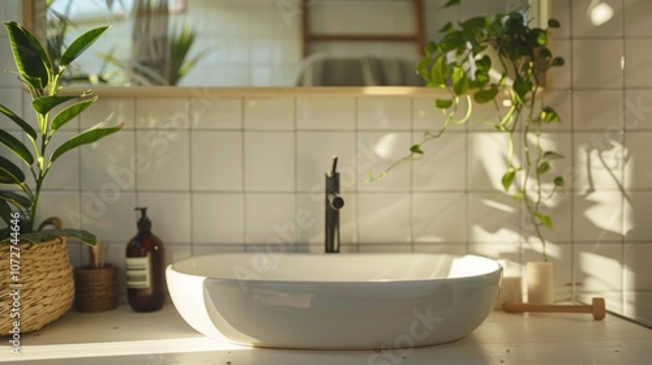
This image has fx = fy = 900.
(1) would the soap dispenser pump seen at column 145, row 267 be more than 3.2cm across
(a) Yes
(b) No
Solution: a
(2) How wide must the gripper open to fit around the small woven basket seen at column 95, row 288?
(a) 6cm
(b) 9cm
Solution: b
(3) Determine whether the white pillar candle seen at column 540, row 282 is wider than 7cm.
(a) Yes
(b) No
Solution: b
(4) How long is it, the soap dispenser pump seen at column 145, row 267?
(a) 12cm
(b) 32cm
(c) 20cm
Solution: c
(5) Estimate the real-world distance between the white pillar candle seen at column 540, row 282 and the small woven basket seen at column 95, row 288.
(a) 127cm
(b) 284cm
(c) 85cm
(d) 190cm
Solution: c
